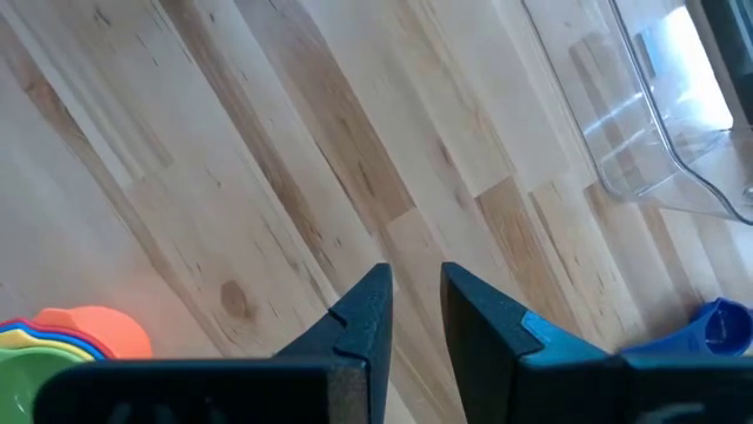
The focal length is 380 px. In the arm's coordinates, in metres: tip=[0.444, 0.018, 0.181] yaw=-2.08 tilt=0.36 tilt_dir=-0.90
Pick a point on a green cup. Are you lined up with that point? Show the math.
Green cup: at (30, 364)
Spot straight below the gripper: (363, 229)
Offset right in the image ≈ -0.182 m
Offset up in the image ≈ -0.064 m
Image right, in the arm's axes = (cos(yaw), sin(yaw)) = (cos(-2.08), sin(-2.08)) = (-0.487, -0.873)
Image up, in the arm's axes = (-sin(yaw), cos(yaw)) = (0.873, -0.487)
Move = offset right × image right + offset up × image up = -0.182 × (-0.487, -0.873) + (-0.064) × (0.873, -0.487) = (0.033, 0.190) m
Goal = tip + move = (0.444, 0.018) + (0.033, 0.190) = (0.477, 0.208) m
Distance to move = √(0.033² + 0.190²) = 0.193 m
Lined up (within 0.02 m)? 0.193 ≥ 0.02, so no
